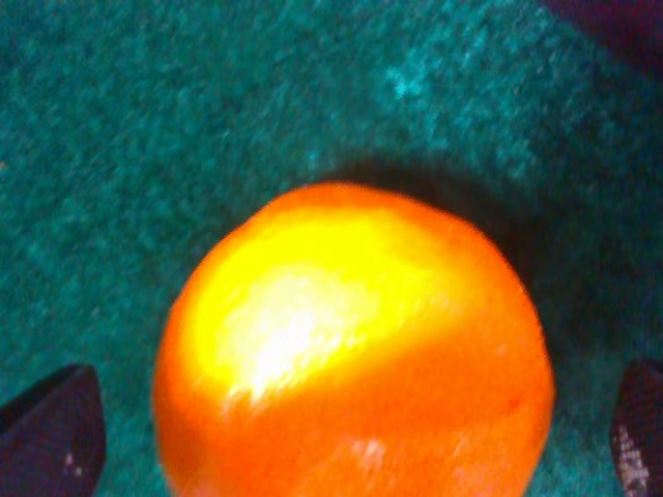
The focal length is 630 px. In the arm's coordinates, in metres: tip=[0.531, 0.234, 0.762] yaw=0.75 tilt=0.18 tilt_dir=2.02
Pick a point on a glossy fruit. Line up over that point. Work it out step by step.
Glossy fruit: at (352, 342)
Going straight down, the gripper lands at: (354, 405)
Error right in the picture ≈ -0.002 m
Error up in the picture ≈ 0.021 m
Picture right, in the arm's axes = (cos(yaw), sin(yaw)) = (cos(0.75), sin(0.75)) = (0.732, 0.682)
Picture up, in the arm's axes = (-sin(yaw), cos(yaw)) = (-0.682, 0.732)
Move = error right · picture right + error up · picture up = -0.002 · (0.732, 0.682) + 0.021 · (-0.682, 0.732) = (-0.016, 0.014) m
Goal = tip + move = (0.531, 0.234) + (-0.016, 0.014) = (0.515, 0.248) m
Length of the move = √((-0.016)² + 0.014²) = 0.021 m
Lined up before moving (within 0.02 m)? 0.021 ≥ 0.02, so no
